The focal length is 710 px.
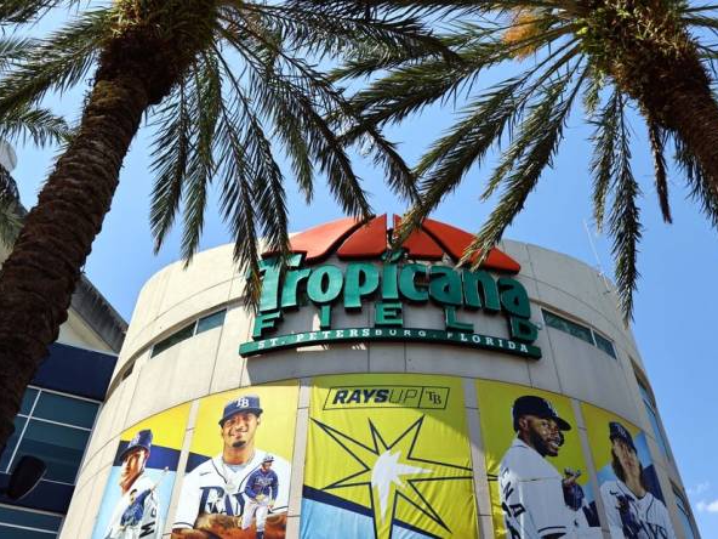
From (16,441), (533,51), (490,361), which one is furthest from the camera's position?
(16,441)

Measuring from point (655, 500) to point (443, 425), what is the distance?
5.85m

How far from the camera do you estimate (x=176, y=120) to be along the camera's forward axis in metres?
11.2

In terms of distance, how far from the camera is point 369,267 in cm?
1979

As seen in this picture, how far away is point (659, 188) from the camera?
37.4 ft

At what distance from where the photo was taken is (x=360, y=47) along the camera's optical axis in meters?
10.7

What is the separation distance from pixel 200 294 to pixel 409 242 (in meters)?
6.39

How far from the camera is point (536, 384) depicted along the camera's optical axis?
1816cm

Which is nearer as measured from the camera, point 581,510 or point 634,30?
point 634,30

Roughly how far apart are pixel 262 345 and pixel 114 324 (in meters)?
21.5

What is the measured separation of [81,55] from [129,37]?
2835 mm

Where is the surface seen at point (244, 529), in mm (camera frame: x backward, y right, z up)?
(-15063, -2386, -5435)

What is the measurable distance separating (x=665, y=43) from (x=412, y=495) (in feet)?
34.2

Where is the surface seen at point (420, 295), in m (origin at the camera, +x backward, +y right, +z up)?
(-19.14, 1.65, -0.70)

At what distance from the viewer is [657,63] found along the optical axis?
27.5ft

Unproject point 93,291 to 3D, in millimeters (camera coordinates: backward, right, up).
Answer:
(-36443, -13221, -1124)

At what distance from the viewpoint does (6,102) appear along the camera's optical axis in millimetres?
9608

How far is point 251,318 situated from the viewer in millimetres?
19738

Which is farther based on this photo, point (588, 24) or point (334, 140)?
point (334, 140)

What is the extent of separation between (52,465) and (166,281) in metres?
6.61

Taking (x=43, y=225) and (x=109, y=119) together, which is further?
(x=109, y=119)

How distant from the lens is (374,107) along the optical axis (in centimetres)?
1090

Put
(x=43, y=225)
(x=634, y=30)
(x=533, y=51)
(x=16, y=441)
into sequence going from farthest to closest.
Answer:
1. (x=16, y=441)
2. (x=533, y=51)
3. (x=634, y=30)
4. (x=43, y=225)
